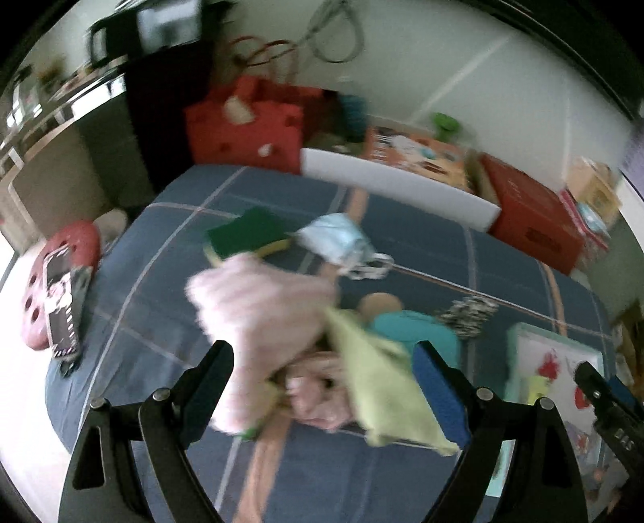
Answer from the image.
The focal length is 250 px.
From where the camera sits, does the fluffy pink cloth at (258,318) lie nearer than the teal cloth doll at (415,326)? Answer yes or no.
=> yes
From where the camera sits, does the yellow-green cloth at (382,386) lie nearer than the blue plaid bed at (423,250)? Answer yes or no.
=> yes
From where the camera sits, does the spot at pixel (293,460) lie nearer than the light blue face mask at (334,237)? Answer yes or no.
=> yes
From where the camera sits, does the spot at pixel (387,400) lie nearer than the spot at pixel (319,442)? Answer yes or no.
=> yes
